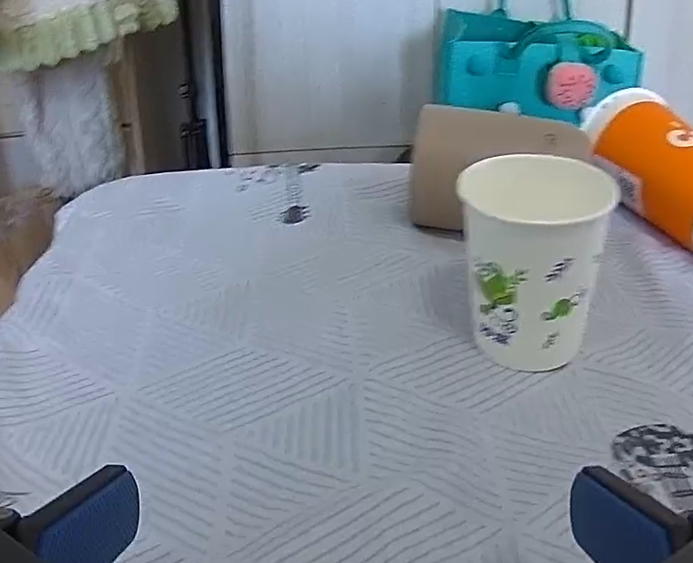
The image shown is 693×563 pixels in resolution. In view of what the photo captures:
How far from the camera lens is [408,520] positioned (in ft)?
0.705

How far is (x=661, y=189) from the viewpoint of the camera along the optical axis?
396 mm

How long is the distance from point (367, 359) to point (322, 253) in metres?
0.103

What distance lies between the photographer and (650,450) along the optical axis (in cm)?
24.3

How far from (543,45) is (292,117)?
41.7 cm

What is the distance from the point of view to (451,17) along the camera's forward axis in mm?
959

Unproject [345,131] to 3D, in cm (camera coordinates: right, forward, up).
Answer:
(-0.1, 109.1, 24.7)

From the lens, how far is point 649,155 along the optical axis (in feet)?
1.336

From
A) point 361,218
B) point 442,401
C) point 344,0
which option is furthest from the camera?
point 344,0

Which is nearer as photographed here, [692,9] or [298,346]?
[298,346]

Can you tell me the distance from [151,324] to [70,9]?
1.711ft

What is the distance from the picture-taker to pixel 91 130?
1.014 metres

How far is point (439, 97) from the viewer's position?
0.983 meters

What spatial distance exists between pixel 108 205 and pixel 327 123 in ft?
2.275

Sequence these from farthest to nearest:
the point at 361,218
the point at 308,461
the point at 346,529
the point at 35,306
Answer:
the point at 361,218
the point at 35,306
the point at 308,461
the point at 346,529

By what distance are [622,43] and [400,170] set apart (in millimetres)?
628

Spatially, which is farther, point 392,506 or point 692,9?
point 692,9

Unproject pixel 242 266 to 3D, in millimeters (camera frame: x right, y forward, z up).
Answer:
(-57, 369, 8)

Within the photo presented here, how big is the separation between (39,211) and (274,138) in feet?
1.313

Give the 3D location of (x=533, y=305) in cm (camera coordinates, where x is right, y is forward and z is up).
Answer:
(7.6, 26.9, -0.9)

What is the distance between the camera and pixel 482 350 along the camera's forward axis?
0.304 metres

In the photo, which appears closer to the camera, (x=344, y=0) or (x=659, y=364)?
(x=659, y=364)

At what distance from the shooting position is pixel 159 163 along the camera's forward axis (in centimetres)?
128.6
